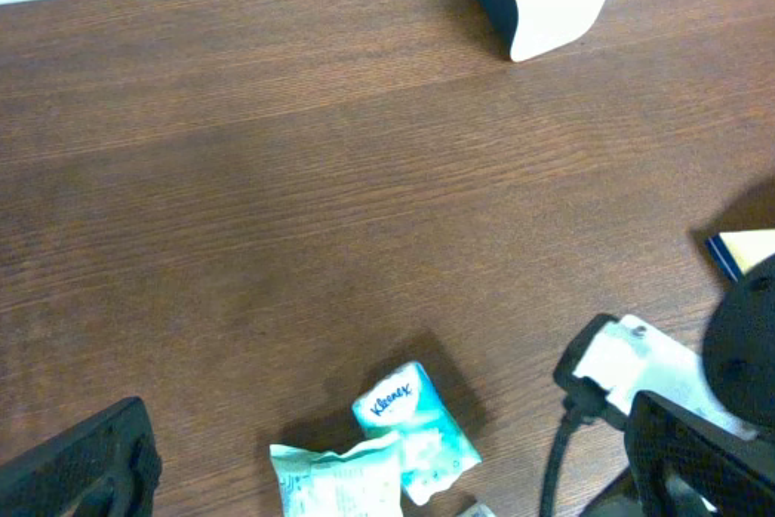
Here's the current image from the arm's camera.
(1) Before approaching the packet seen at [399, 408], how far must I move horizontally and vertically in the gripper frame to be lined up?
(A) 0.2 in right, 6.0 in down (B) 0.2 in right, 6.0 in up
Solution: A
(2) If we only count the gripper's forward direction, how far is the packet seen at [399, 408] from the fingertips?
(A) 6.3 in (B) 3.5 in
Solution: A
